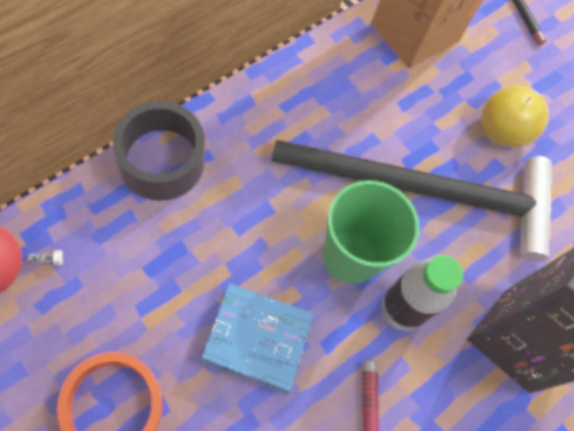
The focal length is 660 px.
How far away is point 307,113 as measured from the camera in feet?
2.47

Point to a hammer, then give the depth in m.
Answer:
(443,188), 0.711 m

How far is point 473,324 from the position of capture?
2.251 feet

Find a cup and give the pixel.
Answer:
(369, 231)

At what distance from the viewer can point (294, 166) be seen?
717 millimetres

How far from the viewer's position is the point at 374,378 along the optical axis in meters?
0.64

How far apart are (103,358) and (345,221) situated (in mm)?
270

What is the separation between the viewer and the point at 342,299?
679 mm

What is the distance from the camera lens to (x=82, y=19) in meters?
1.06

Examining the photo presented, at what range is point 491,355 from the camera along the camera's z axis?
26.14 inches

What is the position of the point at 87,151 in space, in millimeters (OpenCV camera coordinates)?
(-441, -141, 1426)

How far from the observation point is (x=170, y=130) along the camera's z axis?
722 millimetres

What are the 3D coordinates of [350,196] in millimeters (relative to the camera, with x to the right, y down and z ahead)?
(59, -18, 630)
